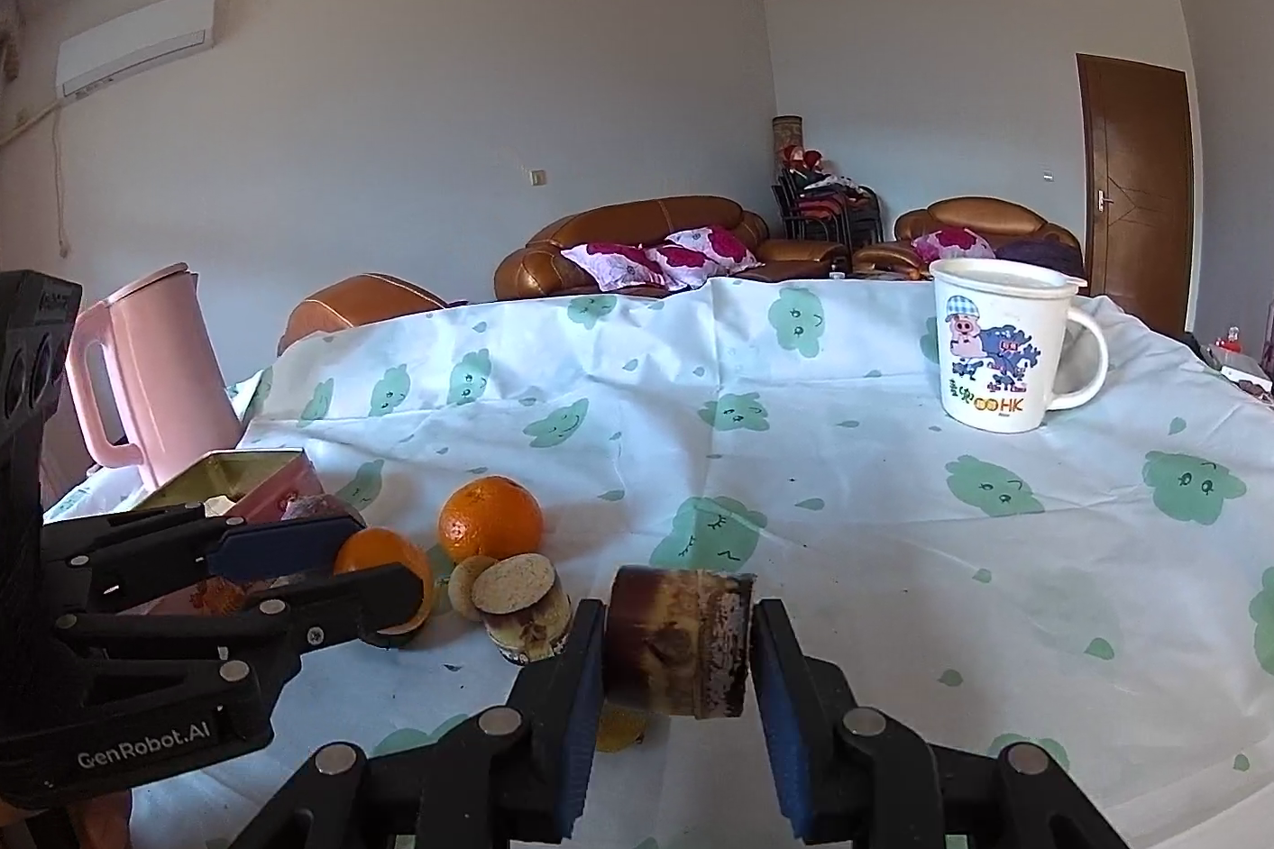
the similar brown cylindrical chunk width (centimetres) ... 3
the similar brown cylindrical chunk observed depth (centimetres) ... 11
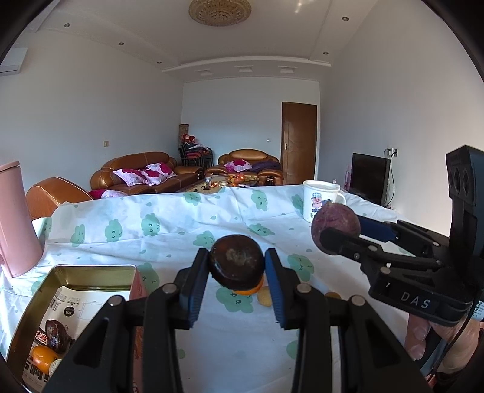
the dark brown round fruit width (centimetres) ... 3
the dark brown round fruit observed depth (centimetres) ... 11
